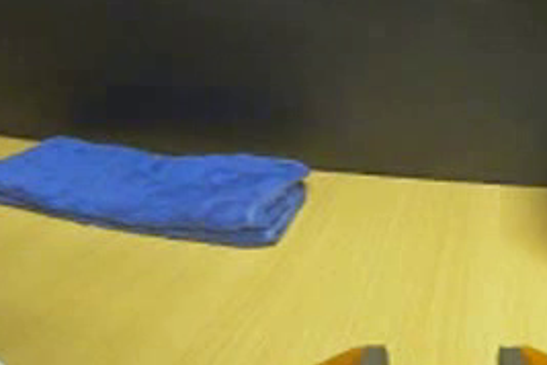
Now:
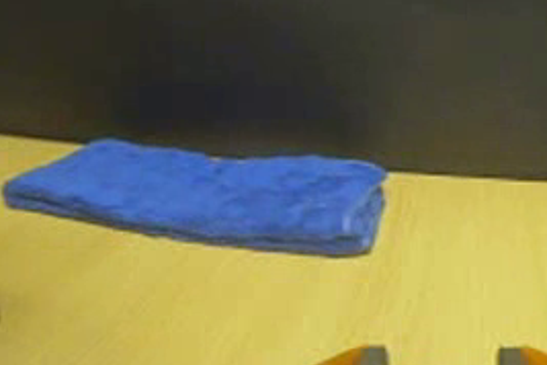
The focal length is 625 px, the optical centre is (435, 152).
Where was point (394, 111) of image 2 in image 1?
[312, 112]
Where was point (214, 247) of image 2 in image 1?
[133, 236]
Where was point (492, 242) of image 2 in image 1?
[389, 239]
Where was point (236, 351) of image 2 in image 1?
[126, 326]
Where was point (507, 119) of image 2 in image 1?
[418, 121]
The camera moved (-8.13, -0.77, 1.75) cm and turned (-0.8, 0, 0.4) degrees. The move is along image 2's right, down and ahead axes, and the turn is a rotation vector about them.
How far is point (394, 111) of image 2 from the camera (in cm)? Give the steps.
In image 1: (312, 112)
Lens distortion: too large to triangulate
Depth: about 56.7 cm
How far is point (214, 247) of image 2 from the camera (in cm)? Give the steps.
In image 1: (133, 236)
Lens distortion: too large to triangulate
Depth: about 45.5 cm
